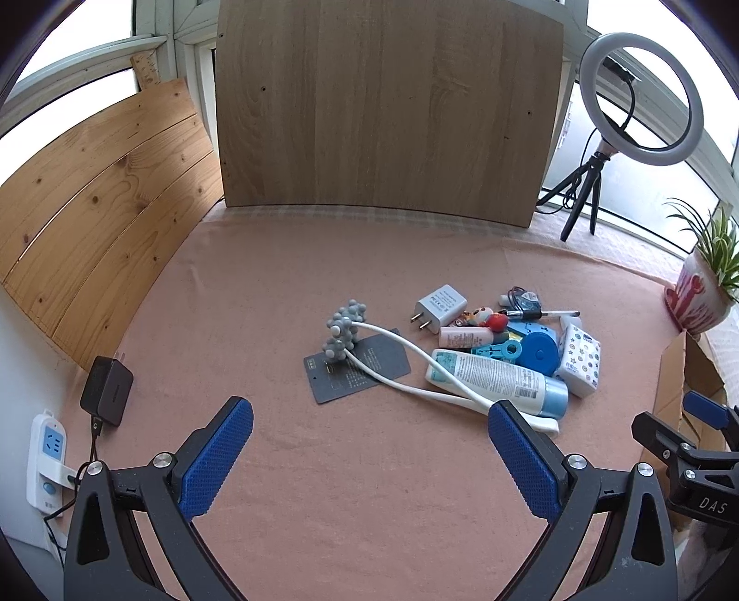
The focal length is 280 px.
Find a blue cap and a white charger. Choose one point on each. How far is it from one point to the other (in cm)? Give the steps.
Blue cap: at (555, 395), depth ≈ 21.7 cm
White charger: at (445, 303), depth ≈ 28.8 cm
Gap across the image ≈ 12.9 cm
Depth gap = 28.8 - 21.7 = 7.1 cm
Total distance = sqrt(gap across the image^2 + depth gap^2) = sqrt(12.9^2 + 7.1^2) = 14.7 cm
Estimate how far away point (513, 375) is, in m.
0.231
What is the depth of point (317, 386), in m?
0.250
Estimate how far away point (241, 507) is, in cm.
17.4
